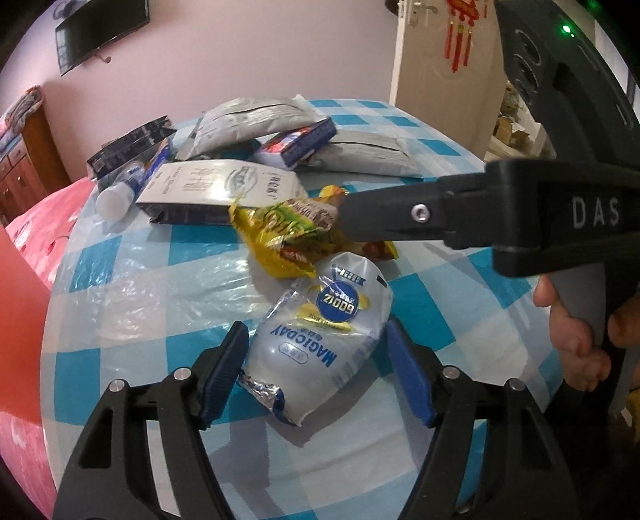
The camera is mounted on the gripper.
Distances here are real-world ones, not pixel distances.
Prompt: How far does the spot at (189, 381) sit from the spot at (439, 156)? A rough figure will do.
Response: It comes to 37 cm.

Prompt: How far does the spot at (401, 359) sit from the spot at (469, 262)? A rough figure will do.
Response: It comes to 13 cm.

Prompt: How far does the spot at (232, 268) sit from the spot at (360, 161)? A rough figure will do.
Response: It comes to 16 cm.

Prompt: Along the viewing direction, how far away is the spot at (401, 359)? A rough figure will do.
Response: The camera is 9 cm from the spot at (401, 359).

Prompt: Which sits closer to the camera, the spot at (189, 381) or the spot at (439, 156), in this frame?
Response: The nearer one is the spot at (189, 381).

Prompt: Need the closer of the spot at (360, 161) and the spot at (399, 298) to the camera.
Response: That's the spot at (399, 298).

